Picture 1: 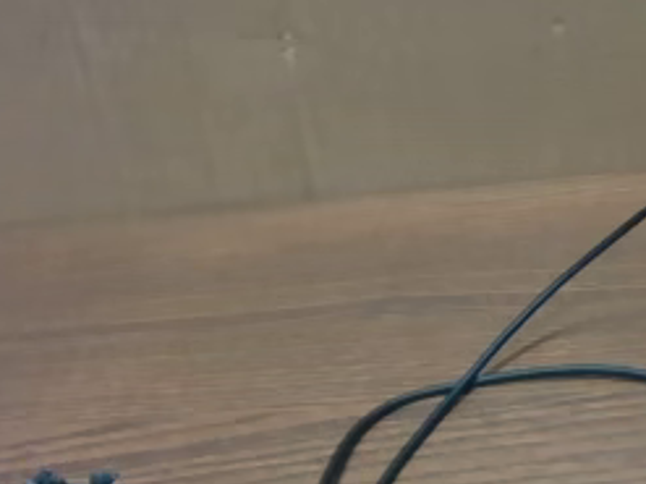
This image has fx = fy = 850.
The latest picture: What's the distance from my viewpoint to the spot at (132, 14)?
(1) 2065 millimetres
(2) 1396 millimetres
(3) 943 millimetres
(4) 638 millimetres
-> 4
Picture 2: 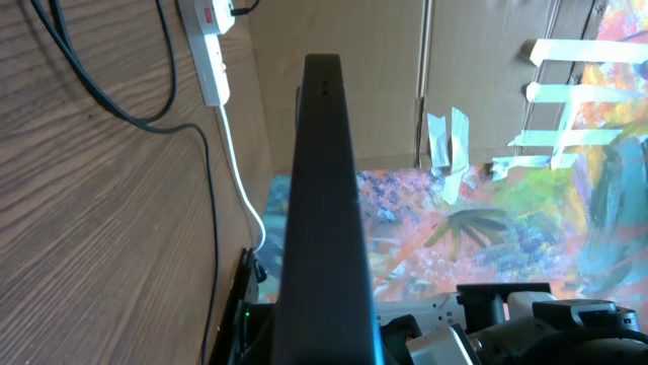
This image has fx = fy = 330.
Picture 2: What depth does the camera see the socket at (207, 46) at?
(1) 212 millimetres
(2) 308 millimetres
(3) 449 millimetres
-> 3
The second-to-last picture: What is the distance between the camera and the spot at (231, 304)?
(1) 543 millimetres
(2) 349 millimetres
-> 1
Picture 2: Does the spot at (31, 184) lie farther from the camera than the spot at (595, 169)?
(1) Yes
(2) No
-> 2
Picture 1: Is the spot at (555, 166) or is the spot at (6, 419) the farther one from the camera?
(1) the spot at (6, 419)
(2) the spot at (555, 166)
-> 2
